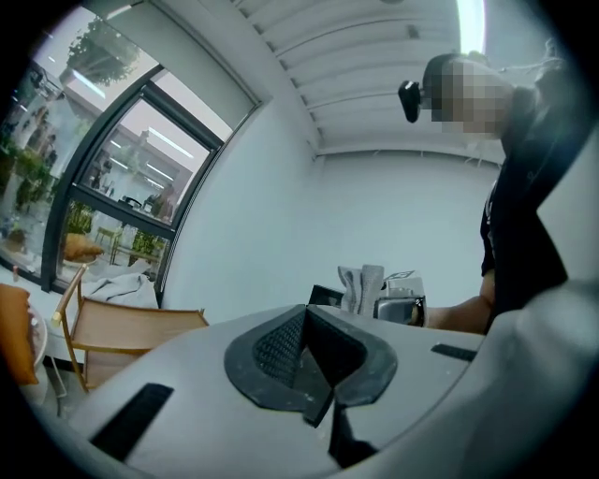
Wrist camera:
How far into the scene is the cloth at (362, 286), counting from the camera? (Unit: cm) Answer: About 12.7 cm.
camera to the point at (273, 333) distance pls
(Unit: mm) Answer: Close to 68 mm.
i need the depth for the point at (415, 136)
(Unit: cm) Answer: I'd say 112.8 cm.
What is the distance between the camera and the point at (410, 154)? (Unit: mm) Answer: Roughly 1295 mm from the viewpoint.
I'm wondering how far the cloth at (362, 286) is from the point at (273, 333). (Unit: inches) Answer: I'd say 3.7 in.
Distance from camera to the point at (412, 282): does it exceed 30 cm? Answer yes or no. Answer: No
